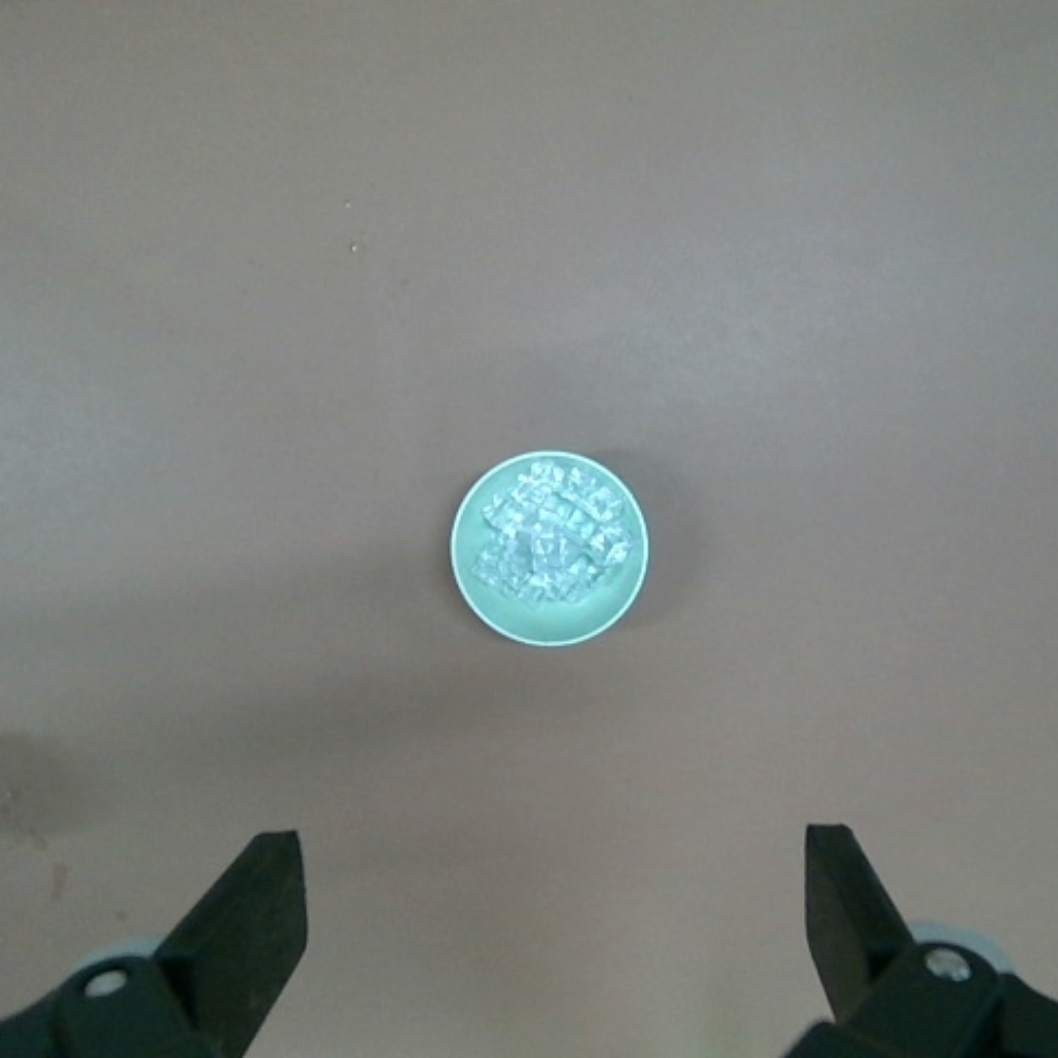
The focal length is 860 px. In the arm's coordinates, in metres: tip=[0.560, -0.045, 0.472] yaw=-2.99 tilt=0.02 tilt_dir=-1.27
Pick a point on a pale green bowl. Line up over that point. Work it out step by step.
Pale green bowl: pixel (558, 622)
Where the gripper would land: (591, 552)
Gap right in the image ≈ -0.024 m
Gap up in the image ≈ -0.049 m
Image right, in the arm's axes = (cos(yaw), sin(yaw)) = (cos(-2.99), sin(-2.99)) = (-0.989, -0.151)
Image up, in the arm's axes = (-sin(yaw), cos(yaw)) = (0.151, -0.989)
Move = gap right · image right + gap up · image up = -0.024 · (-0.989, -0.151) + (-0.049) · (0.151, -0.989) = (0.016, 0.052) m
New position = tip + move = (0.560, -0.045) + (0.016, 0.052) = (0.576, 0.007) m
Length of the move = √(0.016² + 0.052²) = 0.054 m
Lined up to begin with (within 0.02 m)? 0.054 ≥ 0.02, so no
